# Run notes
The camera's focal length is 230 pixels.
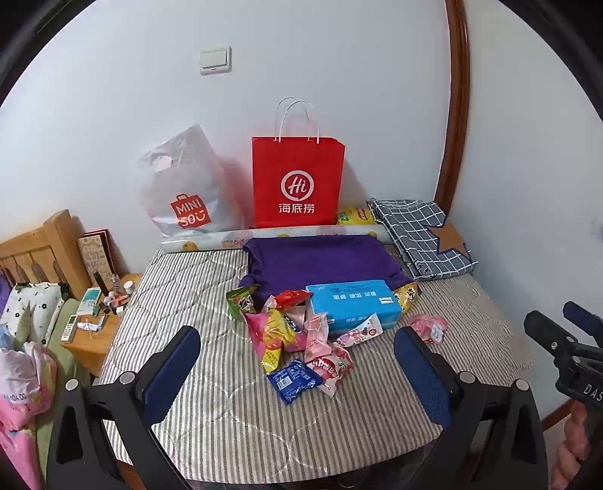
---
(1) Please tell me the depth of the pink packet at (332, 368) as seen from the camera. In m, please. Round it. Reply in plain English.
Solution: The pink packet at (332, 368) sits about 0.30 meters away.
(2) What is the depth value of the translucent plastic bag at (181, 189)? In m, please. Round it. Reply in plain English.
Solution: The depth is 0.49 meters.
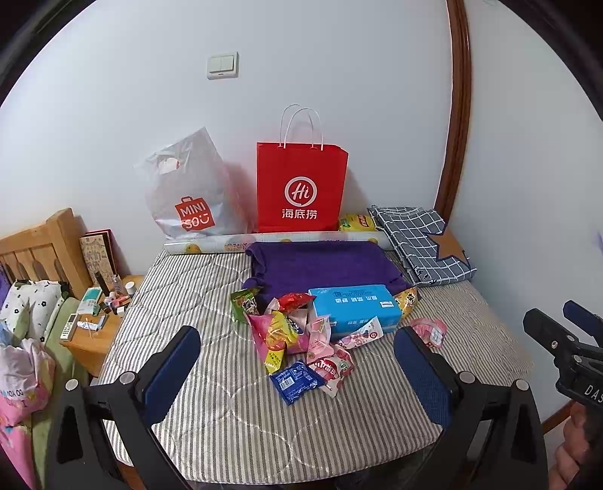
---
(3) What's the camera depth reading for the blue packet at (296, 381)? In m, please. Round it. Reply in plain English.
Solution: The depth is 0.30 meters.
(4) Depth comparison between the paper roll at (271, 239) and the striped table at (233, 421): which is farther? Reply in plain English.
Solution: Probably the paper roll.
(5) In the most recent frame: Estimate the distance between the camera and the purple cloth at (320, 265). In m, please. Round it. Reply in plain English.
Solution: 0.57 meters or so.
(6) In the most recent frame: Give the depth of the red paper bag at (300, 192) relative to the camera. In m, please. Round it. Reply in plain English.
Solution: I'd say 0.59 meters.
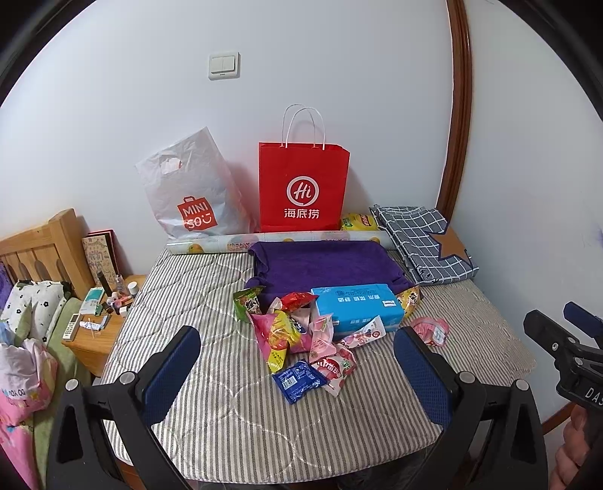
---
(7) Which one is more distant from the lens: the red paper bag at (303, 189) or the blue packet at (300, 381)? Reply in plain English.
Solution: The red paper bag, I'd say.
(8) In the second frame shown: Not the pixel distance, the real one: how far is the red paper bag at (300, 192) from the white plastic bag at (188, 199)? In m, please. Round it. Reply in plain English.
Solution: That's roughly 0.29 meters.
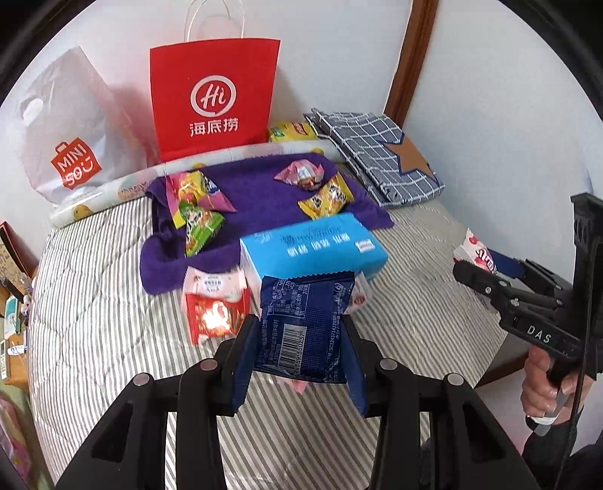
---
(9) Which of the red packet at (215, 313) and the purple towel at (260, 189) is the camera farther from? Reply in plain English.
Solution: The purple towel is farther.
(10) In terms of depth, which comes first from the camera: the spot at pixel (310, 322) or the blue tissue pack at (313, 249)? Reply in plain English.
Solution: The spot at pixel (310, 322) is nearer the lens.
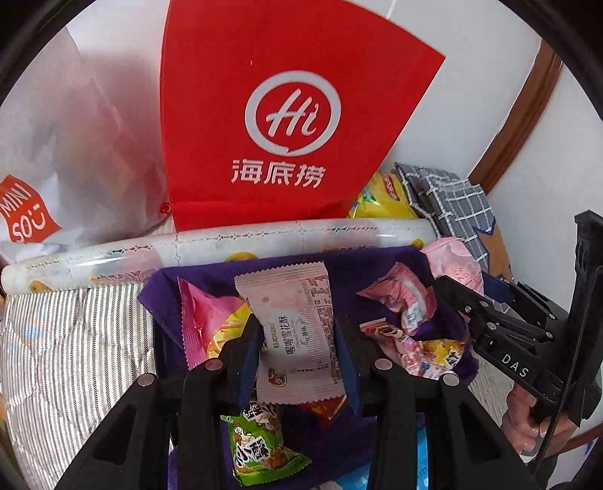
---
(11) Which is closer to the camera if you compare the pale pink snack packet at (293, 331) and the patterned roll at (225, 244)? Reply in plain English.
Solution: The pale pink snack packet, by the look of it.
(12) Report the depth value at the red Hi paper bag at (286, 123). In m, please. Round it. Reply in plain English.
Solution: 0.17 meters or so.
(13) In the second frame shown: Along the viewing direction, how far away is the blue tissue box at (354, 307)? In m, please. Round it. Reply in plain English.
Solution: The blue tissue box at (354, 307) sits about 0.37 meters away.
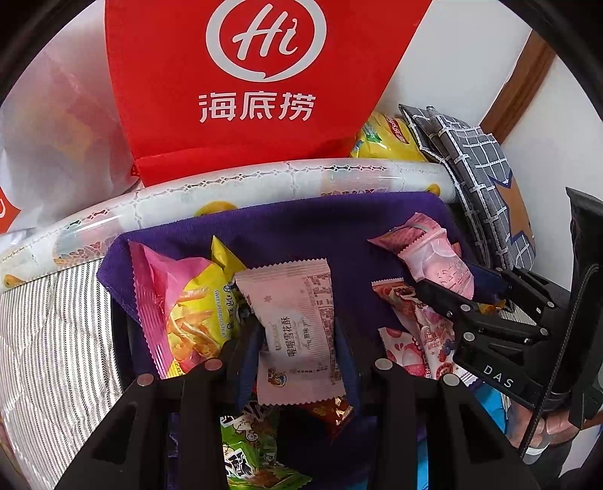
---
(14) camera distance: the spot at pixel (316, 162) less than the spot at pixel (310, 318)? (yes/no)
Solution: no
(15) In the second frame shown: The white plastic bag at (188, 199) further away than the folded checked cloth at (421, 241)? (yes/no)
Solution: no
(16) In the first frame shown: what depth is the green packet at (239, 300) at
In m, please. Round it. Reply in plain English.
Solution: About 0.36 meters from the camera.
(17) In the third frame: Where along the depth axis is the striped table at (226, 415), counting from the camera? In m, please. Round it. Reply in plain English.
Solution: 0.26 meters or so.
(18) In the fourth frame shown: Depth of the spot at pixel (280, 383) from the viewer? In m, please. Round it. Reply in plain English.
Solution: About 0.21 meters.
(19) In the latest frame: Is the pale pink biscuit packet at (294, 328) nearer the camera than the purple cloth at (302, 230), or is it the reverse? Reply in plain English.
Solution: The closer one is the pale pink biscuit packet.
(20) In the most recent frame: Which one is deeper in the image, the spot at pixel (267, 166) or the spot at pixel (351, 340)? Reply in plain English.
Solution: Probably the spot at pixel (267, 166).
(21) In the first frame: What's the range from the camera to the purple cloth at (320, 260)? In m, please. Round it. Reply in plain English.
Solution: It's roughly 0.56 meters from the lens.
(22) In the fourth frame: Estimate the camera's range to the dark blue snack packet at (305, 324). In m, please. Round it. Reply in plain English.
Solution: It's roughly 0.11 meters from the lens.
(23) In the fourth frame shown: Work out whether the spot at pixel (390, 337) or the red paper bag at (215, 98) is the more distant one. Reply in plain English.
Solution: That would be the red paper bag at (215, 98).
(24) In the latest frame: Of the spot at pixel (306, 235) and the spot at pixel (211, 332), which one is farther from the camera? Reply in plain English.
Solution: It's the spot at pixel (306, 235).
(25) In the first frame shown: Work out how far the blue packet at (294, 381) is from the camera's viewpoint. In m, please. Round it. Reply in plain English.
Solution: It's about 0.29 meters away.
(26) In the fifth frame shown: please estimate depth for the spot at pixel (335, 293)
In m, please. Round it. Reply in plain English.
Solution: The depth is 0.26 meters.
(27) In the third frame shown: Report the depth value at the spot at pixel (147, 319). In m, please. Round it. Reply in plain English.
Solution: Approximately 0.38 meters.
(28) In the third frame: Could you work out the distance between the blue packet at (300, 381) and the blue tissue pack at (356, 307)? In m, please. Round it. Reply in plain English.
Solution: About 0.15 meters.
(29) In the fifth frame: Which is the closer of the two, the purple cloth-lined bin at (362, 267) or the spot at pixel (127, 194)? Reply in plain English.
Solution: The spot at pixel (127, 194) is in front.
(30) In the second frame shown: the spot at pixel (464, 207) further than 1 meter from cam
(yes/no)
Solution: no
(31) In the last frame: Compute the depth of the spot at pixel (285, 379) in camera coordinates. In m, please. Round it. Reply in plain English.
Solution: It's about 0.11 meters away.
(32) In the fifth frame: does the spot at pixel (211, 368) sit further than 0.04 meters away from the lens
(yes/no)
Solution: yes
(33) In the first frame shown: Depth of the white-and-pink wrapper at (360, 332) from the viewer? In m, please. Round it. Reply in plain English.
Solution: Its depth is about 0.35 meters.
